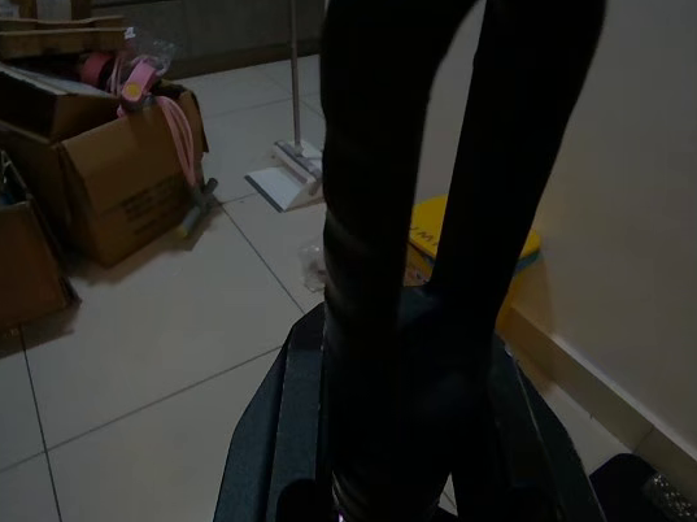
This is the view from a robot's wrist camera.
<question>I need to know which of the surface at (658,470) and the surface at (284,404) is farther from the camera.</question>
<answer>The surface at (658,470)</answer>
<question>I need to know which of the surface at (586,496) and the surface at (303,160) is farther from the camera.</question>
<answer>The surface at (303,160)</answer>
<question>I need to know which of the surface at (432,412) and the surface at (72,478) is farther from the camera.</question>
<answer>The surface at (72,478)</answer>
<question>How much distance separates the camera from the surface at (21,477)? Give it in centimeters.</question>
<answer>83.4 centimeters</answer>
<question>Say how far the surface at (21,477) is from the surface at (432,412). Give it in centimeters.</question>
<answer>99.2 centimeters</answer>
